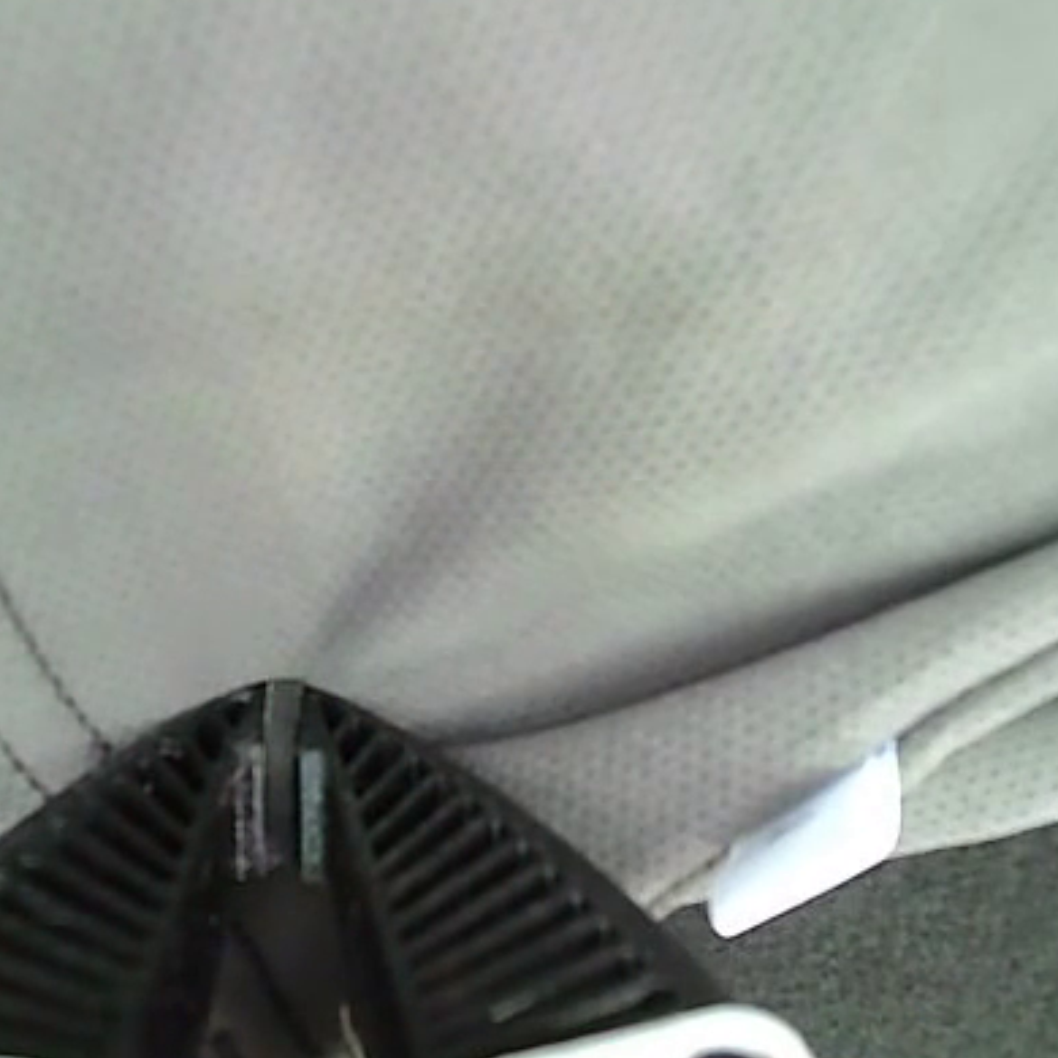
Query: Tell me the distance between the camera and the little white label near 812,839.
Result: Close to 16.4 centimeters.
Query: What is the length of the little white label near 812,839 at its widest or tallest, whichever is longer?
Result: It measures roughly 3.1 centimeters.
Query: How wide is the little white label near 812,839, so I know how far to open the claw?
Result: Maybe 1.2 centimeters.
